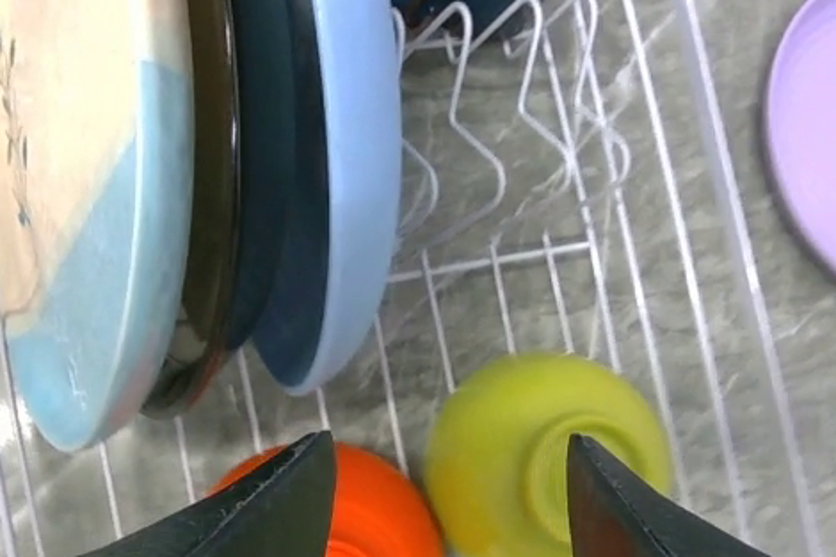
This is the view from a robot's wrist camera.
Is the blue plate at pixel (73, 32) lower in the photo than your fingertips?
No.
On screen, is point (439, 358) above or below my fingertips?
Above.
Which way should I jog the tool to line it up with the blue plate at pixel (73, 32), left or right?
Left.
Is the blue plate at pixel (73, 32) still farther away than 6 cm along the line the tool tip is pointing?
Yes.
